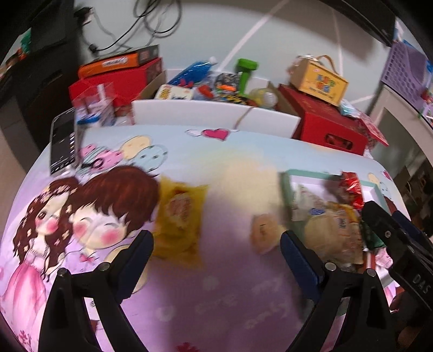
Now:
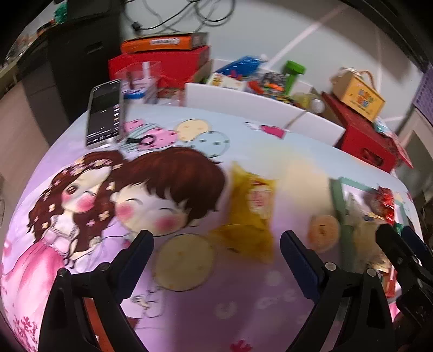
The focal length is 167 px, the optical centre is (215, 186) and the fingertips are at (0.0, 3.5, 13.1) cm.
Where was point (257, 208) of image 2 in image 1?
[173, 216]
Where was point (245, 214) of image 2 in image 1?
[162, 223]
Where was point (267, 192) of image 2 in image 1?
[185, 200]
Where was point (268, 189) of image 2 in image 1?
[187, 197]
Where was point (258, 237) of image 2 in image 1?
[183, 245]
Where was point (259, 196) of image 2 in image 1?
[176, 204]
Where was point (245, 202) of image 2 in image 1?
[163, 212]
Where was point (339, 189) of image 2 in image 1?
[287, 183]
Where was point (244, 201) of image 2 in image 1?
[163, 211]
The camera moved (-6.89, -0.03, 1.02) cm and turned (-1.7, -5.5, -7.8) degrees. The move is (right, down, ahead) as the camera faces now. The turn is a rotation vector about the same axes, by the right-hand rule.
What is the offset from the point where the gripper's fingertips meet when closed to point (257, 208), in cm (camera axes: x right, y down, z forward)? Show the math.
In image 1: (173, 216)
Lens distortion: small
Corrected for the turn = (173, 216) rotated by (1.7, 5.5, 7.8) degrees = (187, 206)
Shift in x = 187 - 257 = -70 px
Pixels from centre = 187 - 215 = -28 px
Depth = (focal length * move right - pixels from centre * move ahead) / shift = (167 * (-6.89) - (-28) * 1.02) / (-70) = (-1150.63 - (-28.56)) / (-70) = -1122.07 / (-70) = 16.0 cm
Right of the camera = (x - centre x) * depth / focal length = (257 - 215) * 16.0 / 167 = 4.0 cm
Down from the camera = (y - centre y) * depth / focal length = (208 - 186) * 16.0 / 167 = 2.1 cm
From the fingertips = (right, down, depth) - fingertips = (4.0, 2.1, 16.0) - (0.0, 3.5, 13.1) = (4.0, -1.4, 2.9) cm
Between the fingers? no
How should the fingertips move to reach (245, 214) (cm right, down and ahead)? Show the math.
In image 1: (162, 223)
Lens distortion: small
Corrected for the turn = (162, 223) rotated by (1.7, 5.5, 7.8) degrees = (175, 211)
Shift in x = 175 - 245 = -70 px
Pixels from centre = 175 - 215 = -40 px
Depth = (focal length * move right - pixels from centre * move ahead) / shift = (167 * (-6.89) - (-40) * 1.02) / (-70) = (-1150.63 - (-40.8)) / (-70) = -1109.83 / (-70) = 15.9 cm
Right of the camera = (x - centre x) * depth / focal length = (245 - 215) * 15.9 / 167 = 2.9 cm
Down from the camera = (y - centre y) * depth / focal length = (214 - 186) * 15.9 / 167 = 2.7 cm
From the fingertips = (right, down, depth) - fingertips = (2.9, 2.7, 15.9) - (0.0, 3.5, 13.1) = (2.9, -0.8, 2.8) cm
Between the fingers? no
